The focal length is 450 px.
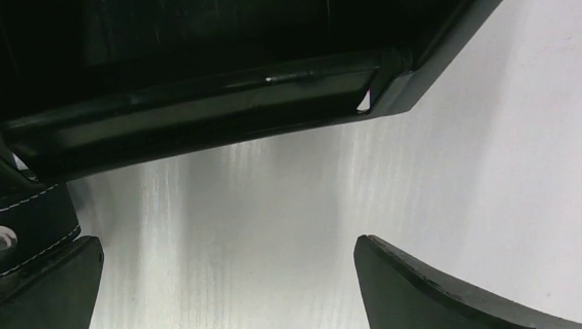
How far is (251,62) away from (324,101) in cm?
2.2

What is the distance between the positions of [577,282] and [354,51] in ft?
0.571

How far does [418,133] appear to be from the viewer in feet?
0.563

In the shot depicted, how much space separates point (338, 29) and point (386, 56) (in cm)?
3.4

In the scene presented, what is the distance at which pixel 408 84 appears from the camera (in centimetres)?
12.3

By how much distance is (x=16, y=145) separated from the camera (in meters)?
0.093

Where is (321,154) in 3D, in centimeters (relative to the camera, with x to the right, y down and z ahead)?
(1.1, -0.3, 16.2)

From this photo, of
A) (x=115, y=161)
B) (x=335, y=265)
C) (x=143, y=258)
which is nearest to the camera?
(x=115, y=161)

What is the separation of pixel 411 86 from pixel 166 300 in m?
0.112

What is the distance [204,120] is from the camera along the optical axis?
0.115m

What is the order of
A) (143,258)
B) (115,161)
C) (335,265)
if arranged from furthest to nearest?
1. (335,265)
2. (143,258)
3. (115,161)

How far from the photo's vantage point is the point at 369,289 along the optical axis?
0.139 meters

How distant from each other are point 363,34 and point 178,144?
0.061 m

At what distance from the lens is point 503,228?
196 millimetres

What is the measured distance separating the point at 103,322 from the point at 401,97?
5.05 inches

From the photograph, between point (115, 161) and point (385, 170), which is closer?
point (115, 161)

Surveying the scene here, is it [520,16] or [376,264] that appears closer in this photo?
[376,264]

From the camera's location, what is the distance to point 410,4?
4.37 inches

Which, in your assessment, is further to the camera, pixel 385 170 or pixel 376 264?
pixel 385 170

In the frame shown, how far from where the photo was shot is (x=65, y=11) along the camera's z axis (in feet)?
0.406

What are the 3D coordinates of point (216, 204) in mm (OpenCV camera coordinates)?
(-26, 14, 155)

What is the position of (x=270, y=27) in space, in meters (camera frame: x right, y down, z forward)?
(-0.007, -0.043, 0.143)

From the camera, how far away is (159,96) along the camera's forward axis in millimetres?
104
